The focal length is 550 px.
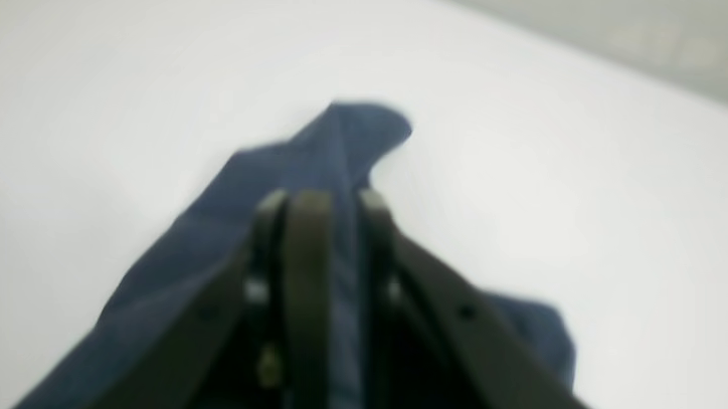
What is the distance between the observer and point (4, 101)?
327 millimetres

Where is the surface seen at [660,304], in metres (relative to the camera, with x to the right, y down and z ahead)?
(0.158, 0.055, 0.298)

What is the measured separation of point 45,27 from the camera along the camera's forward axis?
1.213ft

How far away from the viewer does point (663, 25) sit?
16.89 inches

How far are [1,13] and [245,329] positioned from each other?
0.394 m

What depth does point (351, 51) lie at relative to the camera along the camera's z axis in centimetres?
39.3

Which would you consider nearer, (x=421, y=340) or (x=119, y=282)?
(x=421, y=340)

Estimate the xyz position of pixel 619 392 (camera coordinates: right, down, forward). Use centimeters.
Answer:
(12.3, 9.1, 26.3)

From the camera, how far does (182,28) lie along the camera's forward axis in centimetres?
38.7

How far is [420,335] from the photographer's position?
0.083 meters

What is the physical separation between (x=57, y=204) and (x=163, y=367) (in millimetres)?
261

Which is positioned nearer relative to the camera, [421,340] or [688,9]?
[421,340]

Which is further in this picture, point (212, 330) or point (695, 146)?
point (695, 146)

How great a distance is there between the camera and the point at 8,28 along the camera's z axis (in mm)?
365

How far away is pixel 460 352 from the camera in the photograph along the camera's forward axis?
0.073 meters

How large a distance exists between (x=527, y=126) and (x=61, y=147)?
11.26 inches

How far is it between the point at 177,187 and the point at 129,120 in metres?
0.060

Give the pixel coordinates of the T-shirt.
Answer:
(339, 138)
